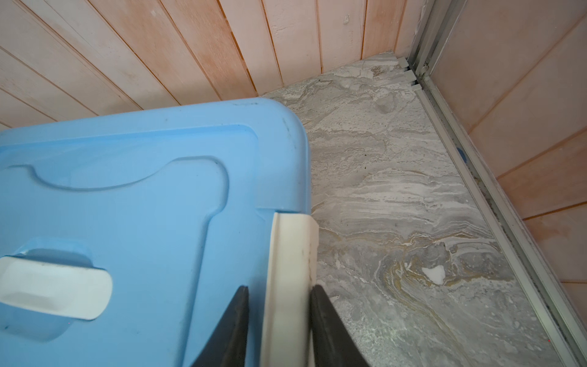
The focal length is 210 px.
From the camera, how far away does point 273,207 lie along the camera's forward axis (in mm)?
102

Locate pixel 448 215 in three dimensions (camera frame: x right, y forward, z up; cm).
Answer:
(20.0, 24.0, -3.9)

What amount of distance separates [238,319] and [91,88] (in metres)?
0.419

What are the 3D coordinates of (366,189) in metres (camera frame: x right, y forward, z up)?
(0.117, 0.274, -0.012)

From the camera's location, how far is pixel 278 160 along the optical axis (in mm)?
112

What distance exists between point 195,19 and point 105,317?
310 mm

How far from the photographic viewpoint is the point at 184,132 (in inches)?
5.55

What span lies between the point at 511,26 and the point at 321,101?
0.721ft

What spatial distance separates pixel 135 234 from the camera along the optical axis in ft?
0.409

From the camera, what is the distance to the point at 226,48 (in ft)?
0.995

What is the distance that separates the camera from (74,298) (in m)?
0.119

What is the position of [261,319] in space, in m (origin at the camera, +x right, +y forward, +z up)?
(-0.008, 0.088, -0.056)

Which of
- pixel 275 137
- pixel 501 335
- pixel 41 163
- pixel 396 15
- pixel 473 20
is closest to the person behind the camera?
pixel 275 137

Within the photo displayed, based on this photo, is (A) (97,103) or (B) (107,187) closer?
(B) (107,187)

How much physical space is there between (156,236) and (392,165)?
0.278 m

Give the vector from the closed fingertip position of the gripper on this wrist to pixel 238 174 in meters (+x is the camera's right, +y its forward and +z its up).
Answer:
(-0.023, 0.026, 0.053)

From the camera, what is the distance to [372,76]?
0.333 meters

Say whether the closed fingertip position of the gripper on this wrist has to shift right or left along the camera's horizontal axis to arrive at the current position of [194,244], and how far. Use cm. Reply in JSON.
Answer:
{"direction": "left", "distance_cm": 4.5}

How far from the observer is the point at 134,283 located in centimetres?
11.3

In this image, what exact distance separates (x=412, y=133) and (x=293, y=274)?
0.287 metres

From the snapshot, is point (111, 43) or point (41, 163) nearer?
point (41, 163)

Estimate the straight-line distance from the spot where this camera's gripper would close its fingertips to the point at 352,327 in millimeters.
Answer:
187

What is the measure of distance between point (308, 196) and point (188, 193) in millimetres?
73

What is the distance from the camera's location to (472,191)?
246 mm

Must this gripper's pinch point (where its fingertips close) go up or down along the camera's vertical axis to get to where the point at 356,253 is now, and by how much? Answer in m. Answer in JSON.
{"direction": "down", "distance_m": 0.034}

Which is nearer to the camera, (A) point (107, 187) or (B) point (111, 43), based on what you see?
(A) point (107, 187)

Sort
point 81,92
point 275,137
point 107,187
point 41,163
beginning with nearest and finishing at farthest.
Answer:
1. point 275,137
2. point 107,187
3. point 41,163
4. point 81,92
